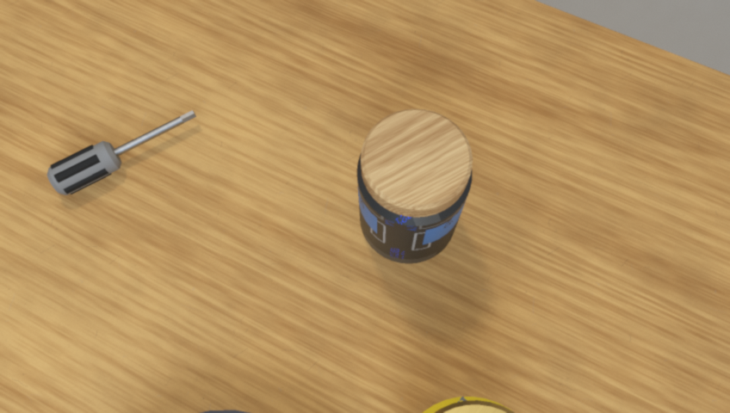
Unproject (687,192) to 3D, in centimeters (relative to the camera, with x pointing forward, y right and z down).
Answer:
(42.3, 22.1, -1.0)

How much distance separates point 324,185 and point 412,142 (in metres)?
0.116

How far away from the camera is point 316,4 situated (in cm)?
48.4

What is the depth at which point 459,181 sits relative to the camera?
1.047 feet

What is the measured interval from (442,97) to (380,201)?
15.8 centimetres

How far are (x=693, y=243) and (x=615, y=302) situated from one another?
0.070 metres

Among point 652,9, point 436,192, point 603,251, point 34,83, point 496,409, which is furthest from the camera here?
point 652,9

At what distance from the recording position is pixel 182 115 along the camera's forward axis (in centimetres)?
43.4

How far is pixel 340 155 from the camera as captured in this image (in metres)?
0.437

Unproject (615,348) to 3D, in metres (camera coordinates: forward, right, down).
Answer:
(0.386, 0.157, 0.089)

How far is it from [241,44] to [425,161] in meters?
0.219

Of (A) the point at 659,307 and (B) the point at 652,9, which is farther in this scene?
(B) the point at 652,9

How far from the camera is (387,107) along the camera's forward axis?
1.477 ft

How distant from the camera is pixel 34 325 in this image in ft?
1.301

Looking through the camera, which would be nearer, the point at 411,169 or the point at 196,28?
the point at 411,169

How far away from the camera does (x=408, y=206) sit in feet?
1.035

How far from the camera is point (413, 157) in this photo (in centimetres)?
32.5
